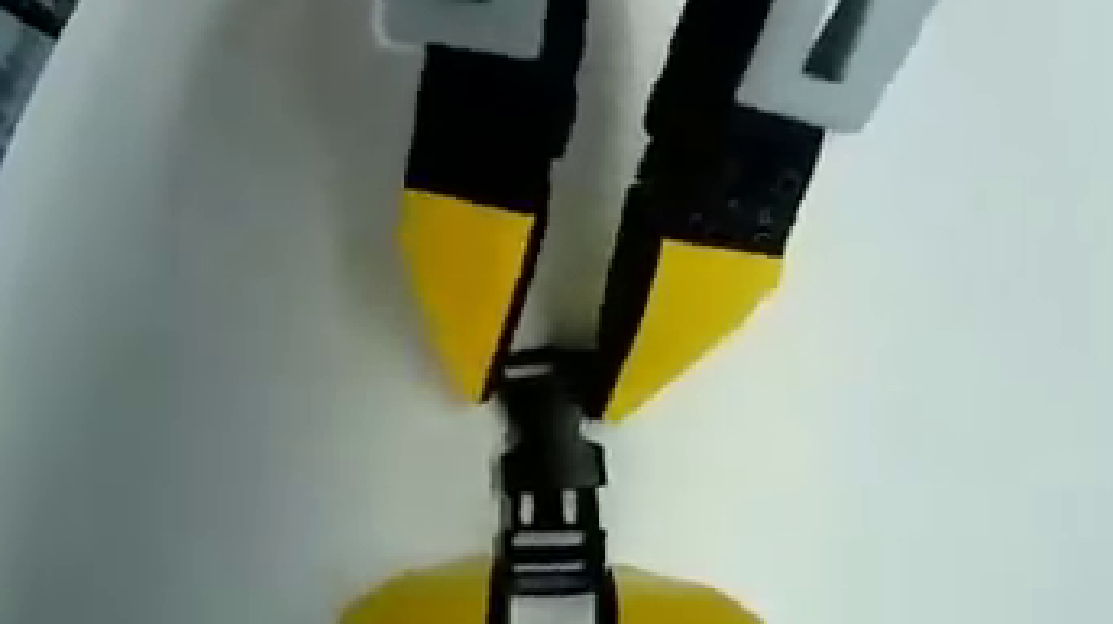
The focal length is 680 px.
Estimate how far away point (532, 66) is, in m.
0.093
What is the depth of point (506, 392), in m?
0.136
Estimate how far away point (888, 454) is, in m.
0.142
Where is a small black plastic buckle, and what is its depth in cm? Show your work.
Position in the image: (548, 551)
Endpoints: (553, 350), (553, 593)
Apparent size = 593 − 350 = 243 px
True size ≈ 4.9 cm
Distance from the camera = focal length × true size ÷ apparent size = 680 × 4.9 ÷ 243 = 13.7 cm
